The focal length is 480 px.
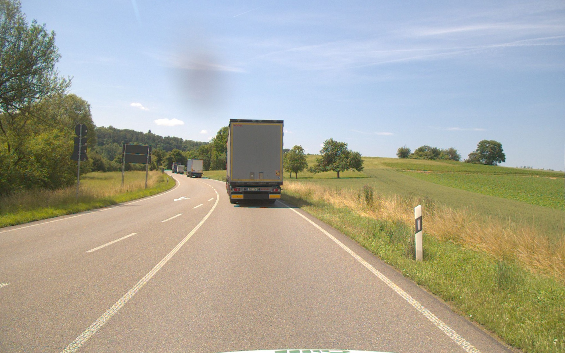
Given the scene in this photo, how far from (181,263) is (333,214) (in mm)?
10119

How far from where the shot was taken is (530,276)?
6660mm

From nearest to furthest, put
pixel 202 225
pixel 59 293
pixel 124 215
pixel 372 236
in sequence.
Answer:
pixel 59 293
pixel 372 236
pixel 202 225
pixel 124 215

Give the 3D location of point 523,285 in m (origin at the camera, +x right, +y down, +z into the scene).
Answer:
(3.00, 1.36, 6.05)

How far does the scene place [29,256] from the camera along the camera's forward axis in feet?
29.0

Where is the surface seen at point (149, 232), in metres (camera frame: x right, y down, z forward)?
(-3.66, 1.48, 12.57)

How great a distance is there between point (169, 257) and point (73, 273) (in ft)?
5.97

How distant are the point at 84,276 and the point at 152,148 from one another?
3615 centimetres

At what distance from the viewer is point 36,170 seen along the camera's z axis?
1098 inches

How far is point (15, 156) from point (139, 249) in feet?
76.7

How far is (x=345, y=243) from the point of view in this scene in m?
10.7

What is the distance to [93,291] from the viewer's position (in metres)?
6.17

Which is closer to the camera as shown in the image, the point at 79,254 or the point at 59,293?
the point at 59,293

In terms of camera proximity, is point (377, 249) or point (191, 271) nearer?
point (191, 271)

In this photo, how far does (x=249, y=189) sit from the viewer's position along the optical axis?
874 inches

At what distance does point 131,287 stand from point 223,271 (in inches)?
60.7

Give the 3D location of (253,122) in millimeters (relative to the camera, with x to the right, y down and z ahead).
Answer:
(-1554, -2260, 21939)

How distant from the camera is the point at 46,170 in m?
32.9

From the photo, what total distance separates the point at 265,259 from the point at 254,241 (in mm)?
2242

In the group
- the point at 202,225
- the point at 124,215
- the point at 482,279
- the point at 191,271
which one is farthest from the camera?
the point at 124,215

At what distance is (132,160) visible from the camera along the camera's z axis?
137 feet

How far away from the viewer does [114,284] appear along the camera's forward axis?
674 cm

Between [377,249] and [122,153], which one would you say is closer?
[377,249]
